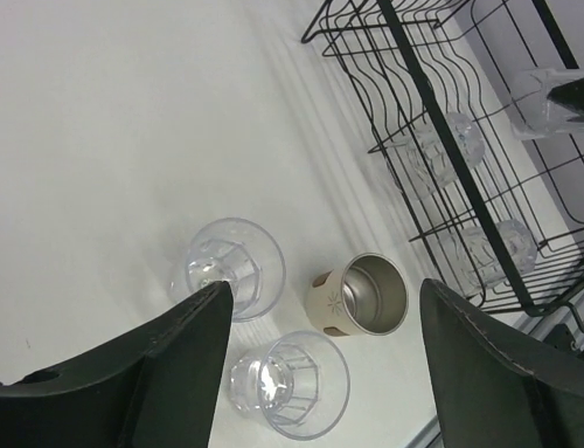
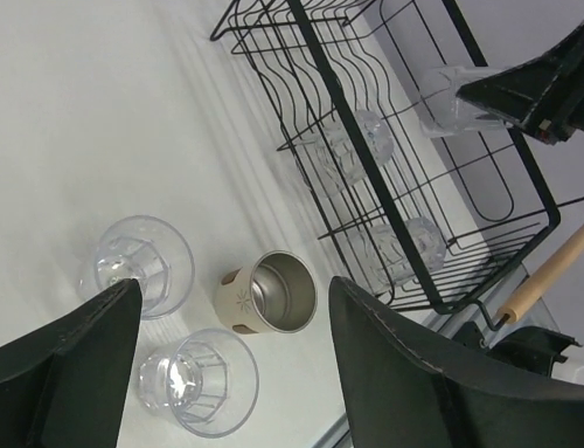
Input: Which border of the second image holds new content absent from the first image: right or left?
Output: right
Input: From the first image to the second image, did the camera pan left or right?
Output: right
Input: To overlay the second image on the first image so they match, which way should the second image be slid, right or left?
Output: right
